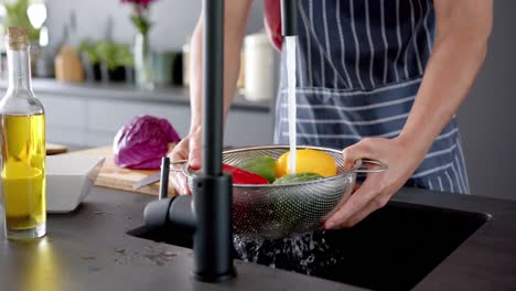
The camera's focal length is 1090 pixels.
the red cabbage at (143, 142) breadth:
0.4 ft
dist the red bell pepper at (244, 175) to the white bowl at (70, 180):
1.0 ft
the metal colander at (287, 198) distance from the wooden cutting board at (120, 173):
1.8 ft
